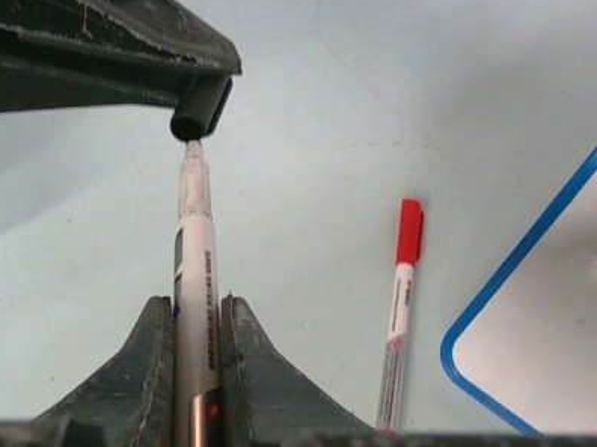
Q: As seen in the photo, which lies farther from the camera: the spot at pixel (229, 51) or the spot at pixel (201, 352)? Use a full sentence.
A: Of the spot at pixel (229, 51) and the spot at pixel (201, 352), the one farther from the camera is the spot at pixel (229, 51).
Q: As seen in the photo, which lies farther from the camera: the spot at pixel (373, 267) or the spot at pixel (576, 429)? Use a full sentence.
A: Of the spot at pixel (373, 267) and the spot at pixel (576, 429), the one farther from the camera is the spot at pixel (373, 267).
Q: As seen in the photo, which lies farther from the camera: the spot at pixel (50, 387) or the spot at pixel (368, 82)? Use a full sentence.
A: Of the spot at pixel (50, 387) and the spot at pixel (368, 82), the one farther from the camera is the spot at pixel (368, 82).
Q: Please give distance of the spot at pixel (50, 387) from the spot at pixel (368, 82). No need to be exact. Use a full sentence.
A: The distance separating the spot at pixel (50, 387) and the spot at pixel (368, 82) is roughly 28 centimetres.
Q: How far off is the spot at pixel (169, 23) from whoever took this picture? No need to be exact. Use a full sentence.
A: From the viewpoint of this photo, the spot at pixel (169, 23) is 20 centimetres away.
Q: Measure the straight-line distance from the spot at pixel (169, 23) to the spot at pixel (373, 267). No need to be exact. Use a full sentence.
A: The 3D distance between the spot at pixel (169, 23) and the spot at pixel (373, 267) comes to 22 centimetres.
